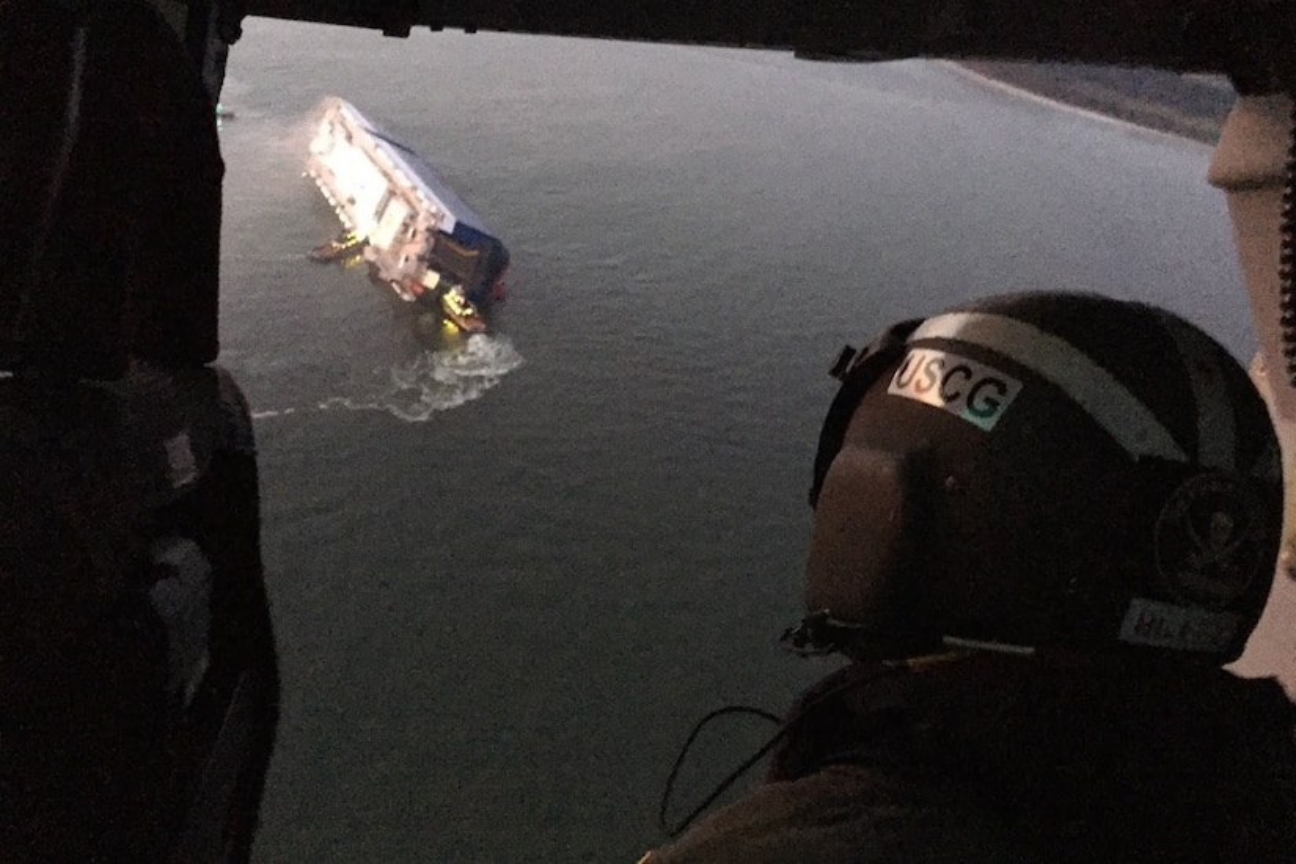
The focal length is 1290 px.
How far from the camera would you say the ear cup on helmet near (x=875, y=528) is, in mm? 776 millimeters
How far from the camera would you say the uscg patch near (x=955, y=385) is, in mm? 783 millimeters
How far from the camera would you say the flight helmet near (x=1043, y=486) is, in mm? 741 millimeters
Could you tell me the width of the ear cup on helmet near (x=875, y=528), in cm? 6.6 centimeters
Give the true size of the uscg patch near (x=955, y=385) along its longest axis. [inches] 2.9 inches
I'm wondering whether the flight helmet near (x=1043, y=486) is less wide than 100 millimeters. nope
